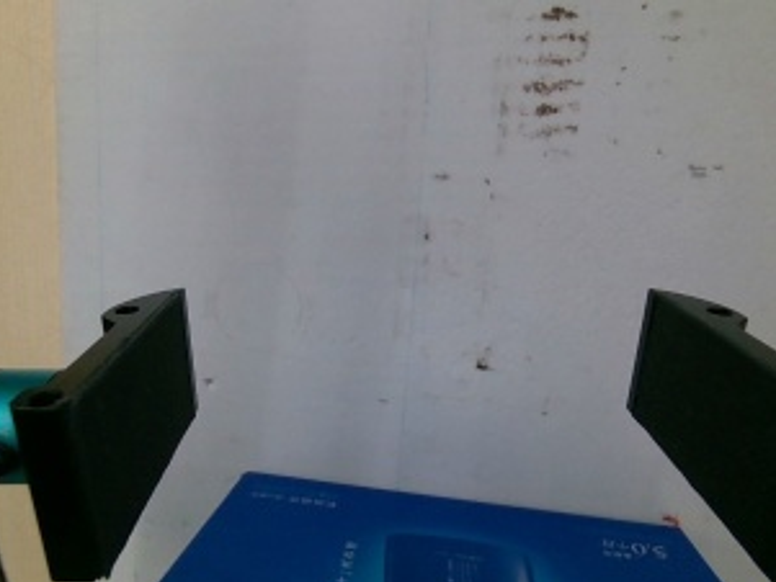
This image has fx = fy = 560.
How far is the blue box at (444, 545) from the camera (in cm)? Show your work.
Real size ≈ 24.9 cm
Edges: (192, 545), (689, 545)
Apparent size = 689 - 192 = 497 px
Depth = focal length × real size / apparent size = 560 × 24.9 / 497 = 28.1 cm
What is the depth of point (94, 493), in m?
0.071
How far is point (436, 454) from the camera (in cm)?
31.3
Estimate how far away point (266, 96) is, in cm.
29.3
